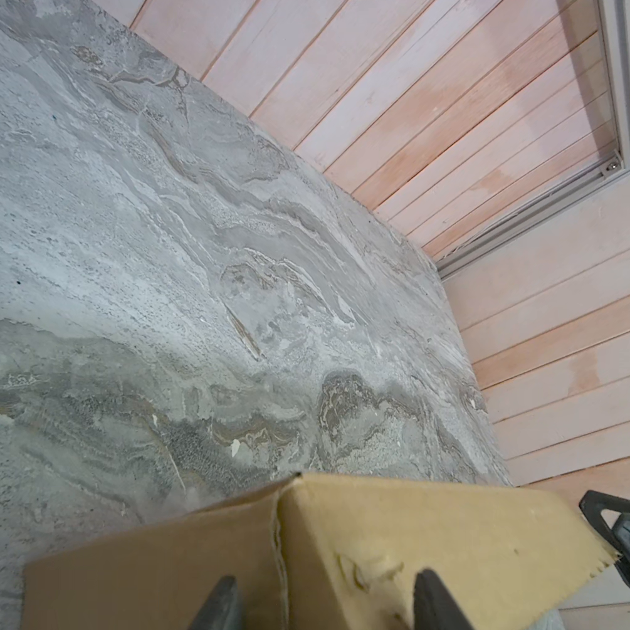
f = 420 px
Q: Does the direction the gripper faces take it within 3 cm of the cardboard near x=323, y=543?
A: Yes.
